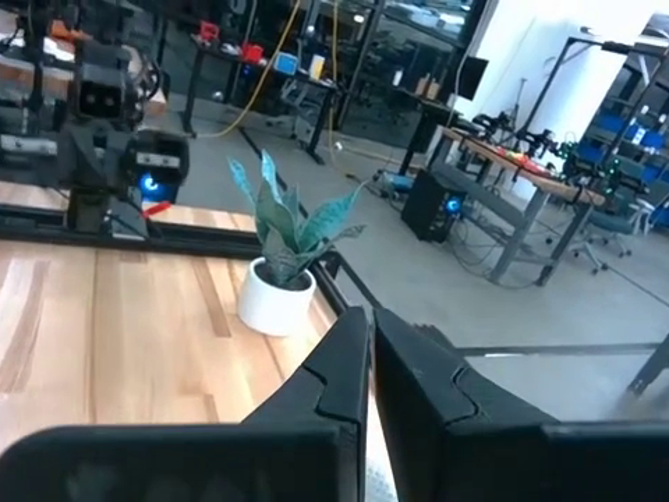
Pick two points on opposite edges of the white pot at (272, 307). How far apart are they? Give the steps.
Physical size ≈ 9.5 cm
Opposite edges: (243, 289), (308, 309)
Size in the image = sqrt((308 - 243)^2 + (309 - 289)^2) = 68 px
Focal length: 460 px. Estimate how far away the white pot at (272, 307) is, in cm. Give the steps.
Depth = focal length * physical size / size in the image = 460 * 9.5 / 68 = 64.3 cm
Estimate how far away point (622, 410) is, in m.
2.549
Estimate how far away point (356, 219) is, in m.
3.814
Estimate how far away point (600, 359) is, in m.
3.016
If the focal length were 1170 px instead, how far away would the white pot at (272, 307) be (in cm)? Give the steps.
Depth = focal length * physical size / size in the image = 1170 * 9.5 / 68 = 163.5 cm
